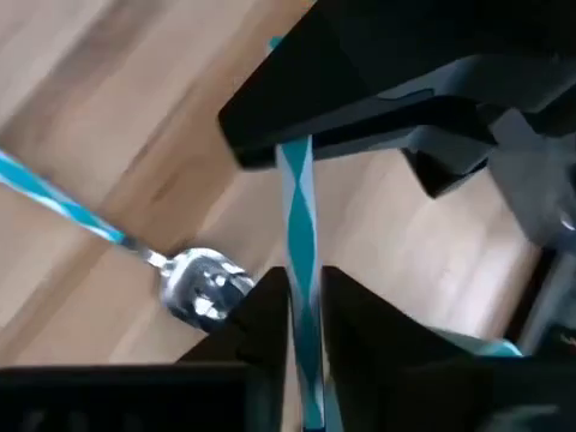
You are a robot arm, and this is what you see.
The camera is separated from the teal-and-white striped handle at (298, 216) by 9.5 centimetres.
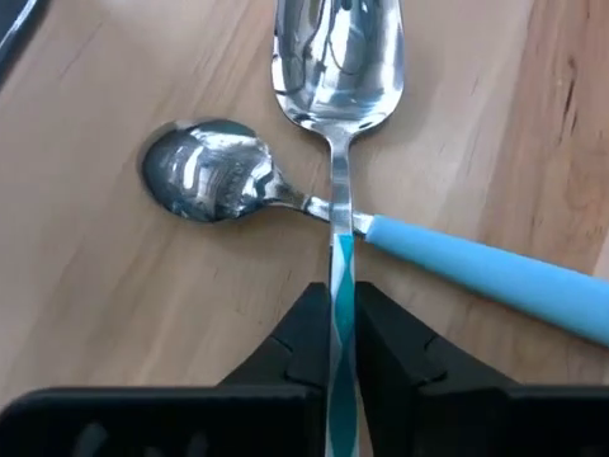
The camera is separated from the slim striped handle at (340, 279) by 9.7 centimetres.
